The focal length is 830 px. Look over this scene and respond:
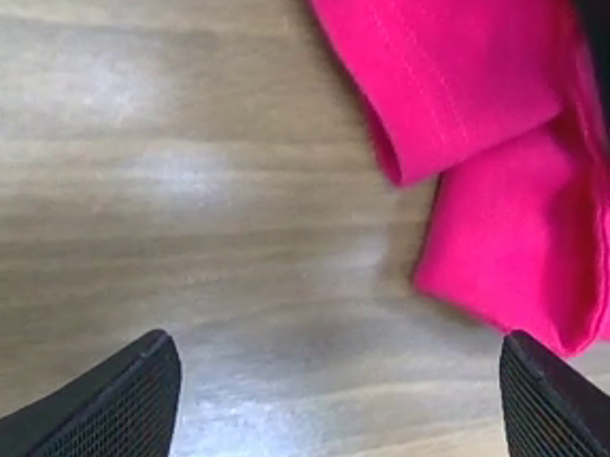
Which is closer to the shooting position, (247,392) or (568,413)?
(568,413)

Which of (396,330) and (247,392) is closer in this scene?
(247,392)

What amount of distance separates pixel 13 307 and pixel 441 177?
0.119 m

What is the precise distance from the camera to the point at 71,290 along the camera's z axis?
7.68 inches

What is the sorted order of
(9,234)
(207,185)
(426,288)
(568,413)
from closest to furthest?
(568,413)
(9,234)
(207,185)
(426,288)

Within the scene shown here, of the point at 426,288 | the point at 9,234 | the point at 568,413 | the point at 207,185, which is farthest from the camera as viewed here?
the point at 426,288

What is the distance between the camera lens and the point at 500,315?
0.232 metres

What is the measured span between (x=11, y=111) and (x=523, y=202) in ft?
0.450

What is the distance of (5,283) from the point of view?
0.619ft

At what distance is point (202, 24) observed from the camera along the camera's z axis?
0.208m

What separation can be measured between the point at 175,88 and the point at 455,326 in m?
0.107

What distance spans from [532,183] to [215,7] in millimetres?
101

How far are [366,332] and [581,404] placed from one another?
13.1 centimetres

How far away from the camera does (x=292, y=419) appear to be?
221 millimetres

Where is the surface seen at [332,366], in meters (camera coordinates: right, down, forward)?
(0.008, 0.038, 0.227)

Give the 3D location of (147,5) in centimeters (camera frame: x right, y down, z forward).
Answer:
(-3.7, -5.3, 20.2)

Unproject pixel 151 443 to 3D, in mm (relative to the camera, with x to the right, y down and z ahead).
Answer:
(-24, 34, 132)

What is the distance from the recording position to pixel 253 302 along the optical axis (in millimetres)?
216

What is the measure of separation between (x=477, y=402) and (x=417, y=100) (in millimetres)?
97

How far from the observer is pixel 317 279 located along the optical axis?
0.737 ft

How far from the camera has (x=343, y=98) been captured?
22.7 cm

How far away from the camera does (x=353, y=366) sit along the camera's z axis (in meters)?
0.230

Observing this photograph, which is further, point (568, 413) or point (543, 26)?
point (543, 26)
